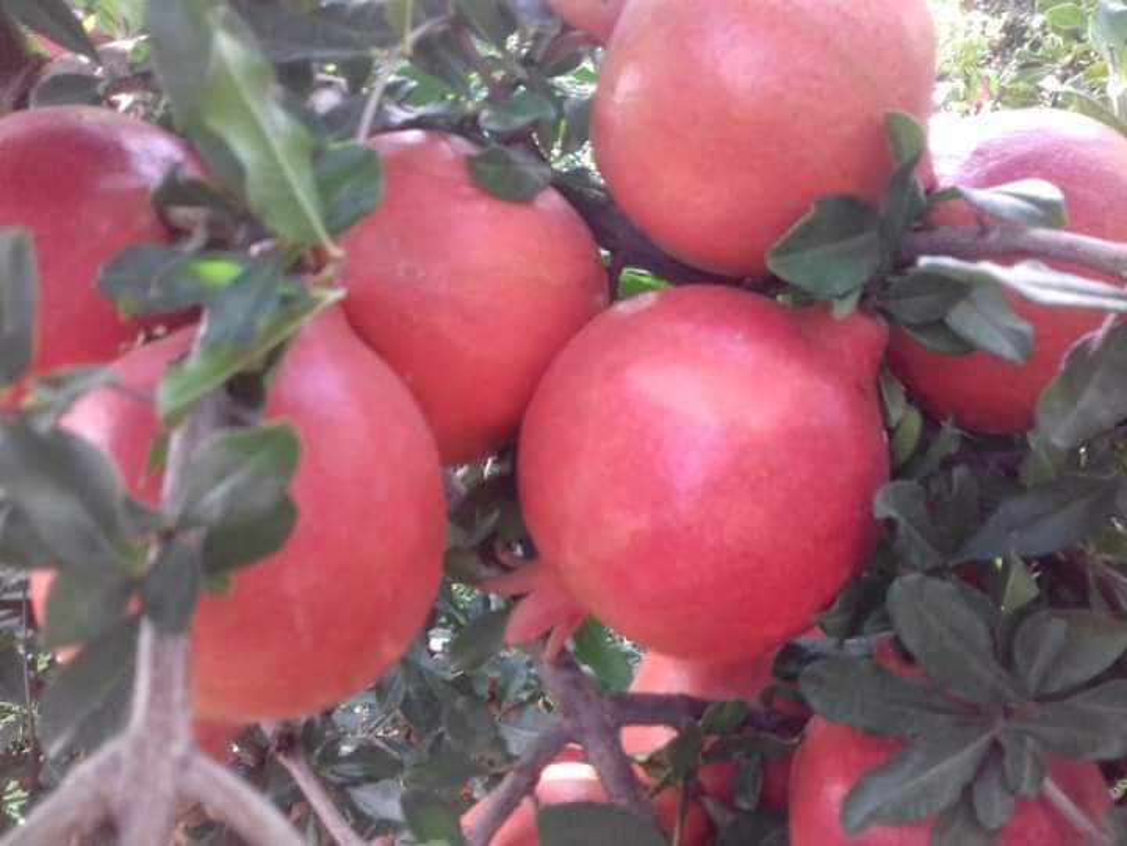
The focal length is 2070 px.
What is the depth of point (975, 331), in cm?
53.4
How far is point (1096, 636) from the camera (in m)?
0.560
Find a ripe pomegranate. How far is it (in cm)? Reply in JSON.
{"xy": [332, 541], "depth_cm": 46.6}
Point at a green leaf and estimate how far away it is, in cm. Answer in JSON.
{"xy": [229, 359], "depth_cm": 43.0}
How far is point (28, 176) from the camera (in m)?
0.526
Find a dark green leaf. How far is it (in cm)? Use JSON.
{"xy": [1044, 519], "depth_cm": 56.0}
